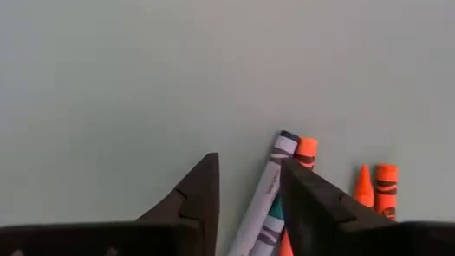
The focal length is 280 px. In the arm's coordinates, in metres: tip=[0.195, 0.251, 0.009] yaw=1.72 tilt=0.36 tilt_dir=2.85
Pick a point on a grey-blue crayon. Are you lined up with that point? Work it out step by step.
Grey-blue crayon: at (267, 192)
Spot straight below the gripper: (247, 165)
Error right in the image ~ 0.009 m
Error up in the image ~ -0.010 m
Image right, in the arm's axes = (cos(yaw), sin(yaw)) = (cos(1.72), sin(1.72)) = (-0.149, 0.989)
Image up, in the arm's axes = (-sin(yaw), cos(yaw)) = (-0.989, -0.149)
Move = error right * image right + error up * image up = 0.009 * (-0.149, 0.989) + (-0.010) * (-0.989, -0.149) = (0.009, 0.010) m
Target = tip + move = (0.195, 0.251) + (0.009, 0.010) = (0.204, 0.261) m
Length of the move = sqrt(0.009**2 + 0.010**2) = 0.013 m
Lined up (within 0.02 m)? 0.013 < 0.02, so yes
